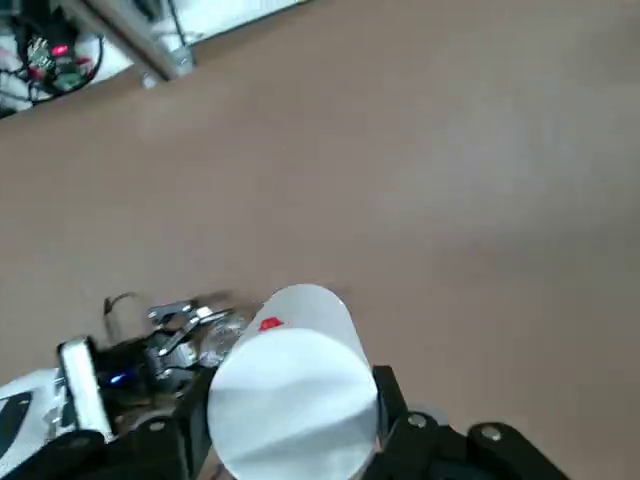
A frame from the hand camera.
Let me know the depth of pixel <513, 272>. In millimeters, please.
525

Determine whether pixel <561, 258> is located at a distance greater than 200 millimeters from the camera. (yes/no)
Yes

Does pixel <459, 94> lie beyond 1000 millimeters of the camera? (yes/no)
No

Using depth, how far is pixel <591, 350> from pixel <26, 362>? In millimeters, please.
803

Report the depth value at pixel <26, 362>. In millimeters, please.
568

Depth estimate for pixel <366, 295>, please. In millimeters, please.
538

At what distance from the camera does pixel <477, 343> appear? In millimeters, please.
528

